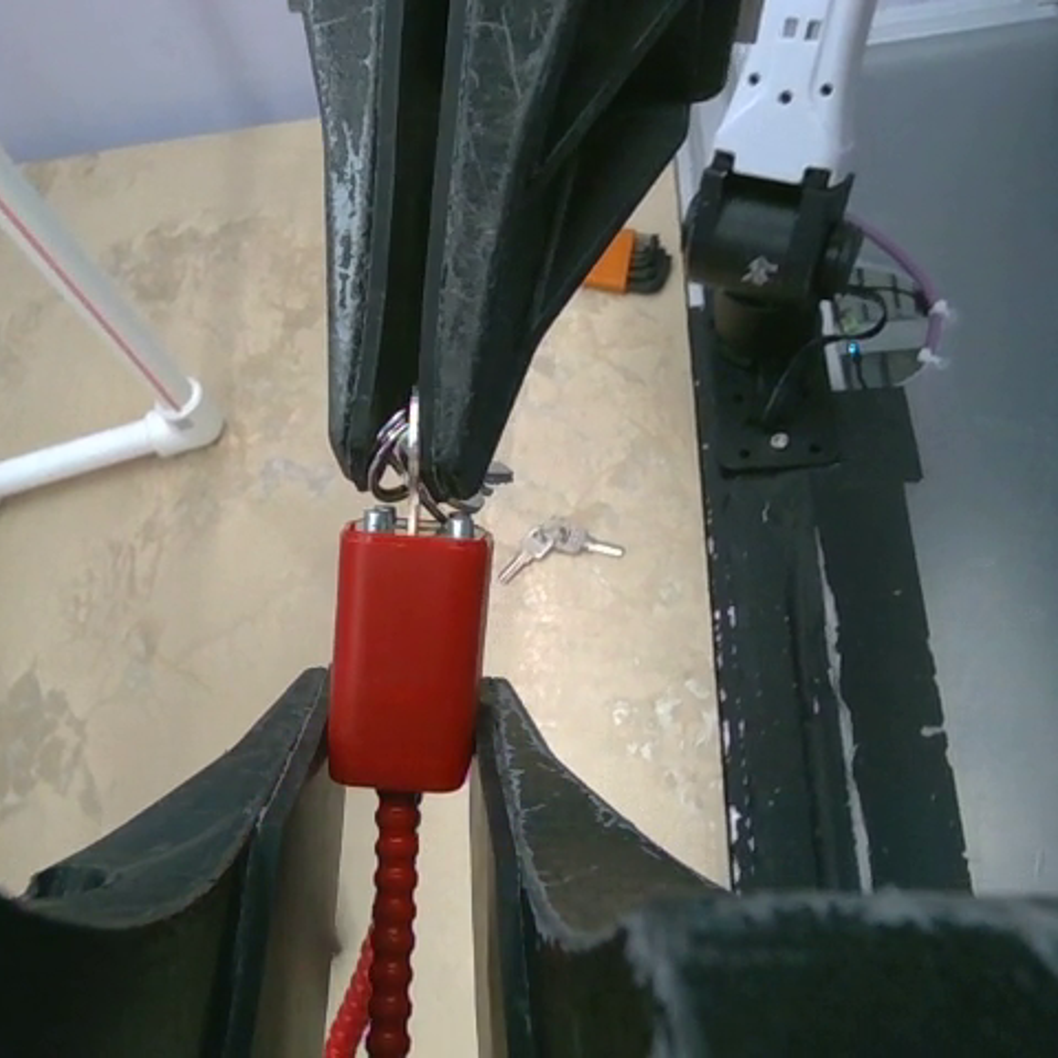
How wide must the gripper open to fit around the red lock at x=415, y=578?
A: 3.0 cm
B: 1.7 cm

B

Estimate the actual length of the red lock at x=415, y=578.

3.0 cm.

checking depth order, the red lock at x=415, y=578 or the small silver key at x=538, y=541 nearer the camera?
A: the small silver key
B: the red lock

B

